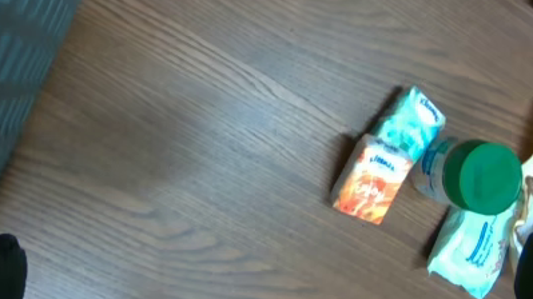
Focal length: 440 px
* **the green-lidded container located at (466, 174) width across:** 6.0 centimetres
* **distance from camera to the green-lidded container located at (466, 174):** 37.7 centimetres
